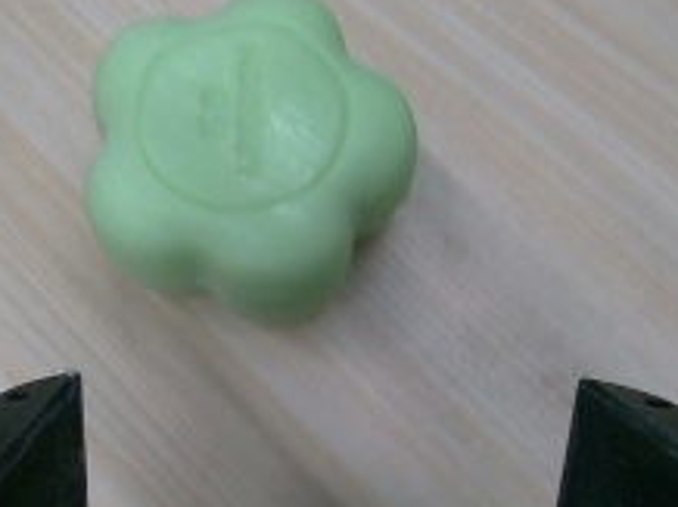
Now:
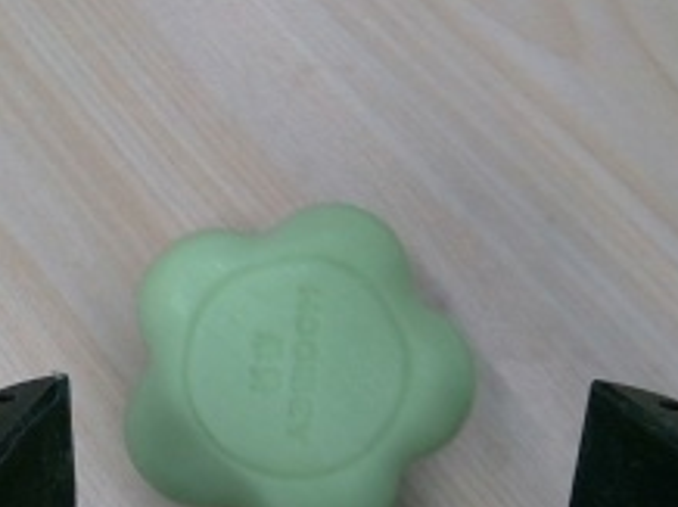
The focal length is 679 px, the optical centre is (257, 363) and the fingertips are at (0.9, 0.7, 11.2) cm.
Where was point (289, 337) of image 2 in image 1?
[232, 90]
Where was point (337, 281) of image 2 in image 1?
[275, 40]
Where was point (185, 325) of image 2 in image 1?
[134, 91]
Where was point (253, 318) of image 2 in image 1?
[198, 77]
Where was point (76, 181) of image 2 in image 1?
[37, 39]
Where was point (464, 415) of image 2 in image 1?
[409, 172]
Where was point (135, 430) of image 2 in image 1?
[95, 203]
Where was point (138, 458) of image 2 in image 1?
[100, 233]
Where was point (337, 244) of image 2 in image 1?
[273, 14]
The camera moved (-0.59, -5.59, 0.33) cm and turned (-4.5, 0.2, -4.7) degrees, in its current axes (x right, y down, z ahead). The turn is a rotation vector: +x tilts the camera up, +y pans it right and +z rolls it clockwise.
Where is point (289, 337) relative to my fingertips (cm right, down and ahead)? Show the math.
Same point in image 1: (232, 90)
Lens distortion: small
Without the rotation = (232, 90) rotated by (4.5, -0.2, 4.7) degrees = (254, 25)
Parallax in y = 25 − 337 = -312 px
Pixels from centre = 25 − 363 = -338 px
Depth = (focal length × move down − pixels from centre × move ahead) / parallax = (679 × (-5.59) − (-338) × 0.33) / (-312) = (-3795.61 − (-111.54)) / (-312) = -3684.07 / (-312) = 11.8 cm
Right of the camera = (x − centre x) × depth / focal length = (289 − 257) × 11.8 / 679 = 0.6 cm
Down from the camera = (y − centre y) × depth / focal length = (337 − 363) × 11.8 / 679 = -0.5 cm
From the fingertips = (right, down, depth) − fingertips = (0.6, -0.5, 11.8) − (0.9, 0.7, 11.2) = (-0.3, -1.2, 0.6) cm
Is that point where the fingertips would close? maybe
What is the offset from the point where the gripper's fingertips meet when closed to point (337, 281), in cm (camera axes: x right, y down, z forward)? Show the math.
Same point in image 1: (275, 40)
Lens distortion: small
Without the rotation = (275, 40) rotated by (4.5, -0.2, 4.7) degrees = (303, -25)
Parallax in y = -25 − 281 = -306 px
Pixels from centre = -25 − 363 = -388 px
Depth = (focal length × move down − pixels from centre × move ahead) / parallax = (679 × (-5.59) − (-388) × 0.33) / (-306) = (-3795.61 − (-128.04)) / (-306) = -3667.57 / (-306) = 12.0 cm
Right of the camera = (x − centre x) × depth / focal length = (337 − 257) × 12.0 / 679 = 1.4 cm
Down from the camera = (y − centre y) × depth / focal length = (281 − 363) × 12.0 / 679 = -1.4 cm
From the fingertips = (right, down, depth) − fingertips = (1.4, -1.4, 12.0) − (0.9, 0.7, 11.2) = (0.5, -2.1, 0.8) cm
Is that point where the fingertips would close? maybe
